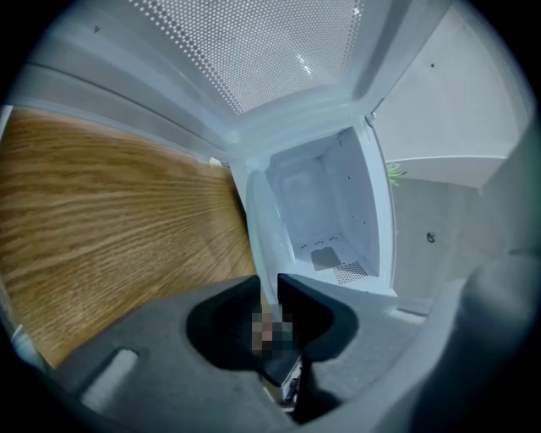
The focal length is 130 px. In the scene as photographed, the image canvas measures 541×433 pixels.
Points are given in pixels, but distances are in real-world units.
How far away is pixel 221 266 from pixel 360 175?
25.6cm

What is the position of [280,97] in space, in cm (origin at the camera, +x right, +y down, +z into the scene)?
(0.9, -10.5, 9.1)

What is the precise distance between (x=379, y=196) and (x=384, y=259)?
0.388 ft

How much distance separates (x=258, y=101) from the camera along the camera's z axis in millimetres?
90

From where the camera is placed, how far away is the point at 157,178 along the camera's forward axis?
0.087 meters

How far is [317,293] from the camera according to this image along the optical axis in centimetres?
6.6

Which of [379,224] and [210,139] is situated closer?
[210,139]

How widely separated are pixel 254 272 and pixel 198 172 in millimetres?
176

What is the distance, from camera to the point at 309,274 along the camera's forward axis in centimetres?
28.6

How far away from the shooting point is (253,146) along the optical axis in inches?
6.38

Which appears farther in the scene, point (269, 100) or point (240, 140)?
point (240, 140)

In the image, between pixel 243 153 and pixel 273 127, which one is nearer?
pixel 273 127

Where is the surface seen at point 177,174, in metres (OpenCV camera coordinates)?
(-0.094, -0.040, 0.111)

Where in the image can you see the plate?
(258, 232)

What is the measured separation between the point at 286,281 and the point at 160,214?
4.40 inches

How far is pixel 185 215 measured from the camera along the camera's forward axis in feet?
0.362

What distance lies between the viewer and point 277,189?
0.441 m

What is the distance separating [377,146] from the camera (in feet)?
0.473
